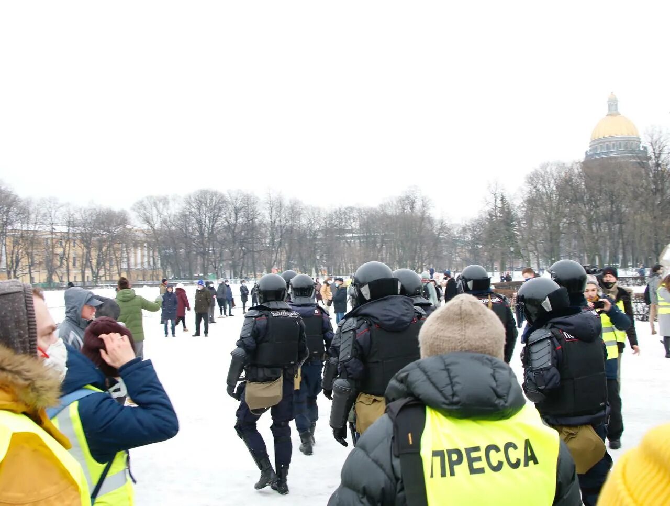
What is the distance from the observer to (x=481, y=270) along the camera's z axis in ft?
30.3

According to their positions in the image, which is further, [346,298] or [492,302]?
[346,298]

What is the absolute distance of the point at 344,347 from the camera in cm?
467

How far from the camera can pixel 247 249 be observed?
7869 centimetres

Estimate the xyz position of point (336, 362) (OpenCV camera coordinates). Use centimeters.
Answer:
(2, 103, 546)

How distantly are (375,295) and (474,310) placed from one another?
2634 mm

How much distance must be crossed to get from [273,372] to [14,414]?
15.0ft

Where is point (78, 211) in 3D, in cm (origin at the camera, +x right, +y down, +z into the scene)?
(-3337, -541, 7569)

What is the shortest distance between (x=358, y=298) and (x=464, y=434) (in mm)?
3116

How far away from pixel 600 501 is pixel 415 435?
41.0 inches

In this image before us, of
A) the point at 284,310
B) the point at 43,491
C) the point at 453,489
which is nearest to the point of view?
the point at 43,491

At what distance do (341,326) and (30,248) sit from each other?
66599mm

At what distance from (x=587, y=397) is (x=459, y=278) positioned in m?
6.11

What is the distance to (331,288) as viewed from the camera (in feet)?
82.6

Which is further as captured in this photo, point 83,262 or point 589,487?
point 83,262

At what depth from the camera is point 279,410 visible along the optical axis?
240 inches

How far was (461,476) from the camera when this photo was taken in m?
1.94

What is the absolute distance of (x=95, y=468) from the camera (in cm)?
243

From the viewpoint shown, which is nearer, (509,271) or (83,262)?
(509,271)

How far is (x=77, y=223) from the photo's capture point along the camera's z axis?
74500 mm

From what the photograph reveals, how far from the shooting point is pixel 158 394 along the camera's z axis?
2.53 meters

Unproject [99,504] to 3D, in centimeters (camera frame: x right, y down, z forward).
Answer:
(-101, 108, 250)

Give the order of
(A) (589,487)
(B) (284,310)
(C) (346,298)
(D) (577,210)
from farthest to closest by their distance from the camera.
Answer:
(D) (577,210) > (C) (346,298) > (B) (284,310) > (A) (589,487)
